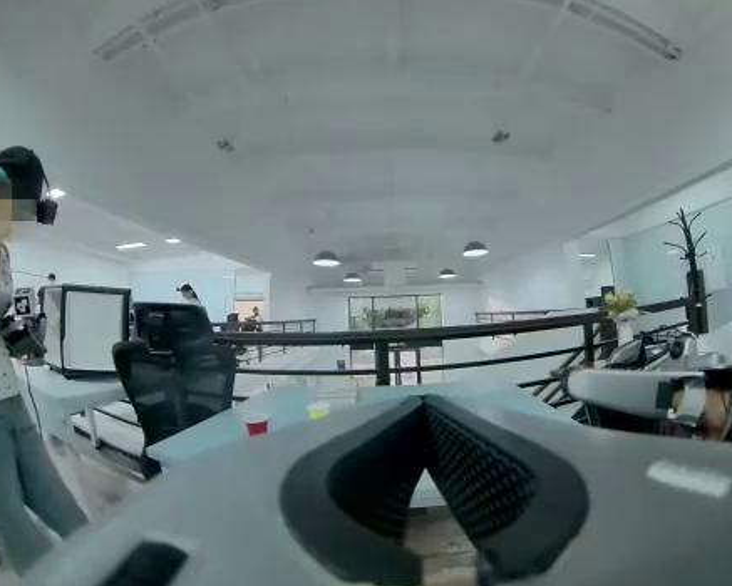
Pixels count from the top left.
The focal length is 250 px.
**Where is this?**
A bright, open office-like space

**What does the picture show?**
A wide-angle view of a bright, open indoor space with dark gripper jaws in front, tables with cups, an office chair, a railing, and a person wearing a headset at the left.

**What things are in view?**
Cups, office chair, tables, railing, hanging lamps, coat stand, flowers, person

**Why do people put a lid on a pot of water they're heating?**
It keeps the heat in, so the water boils sooner.

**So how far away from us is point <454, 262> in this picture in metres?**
6.26

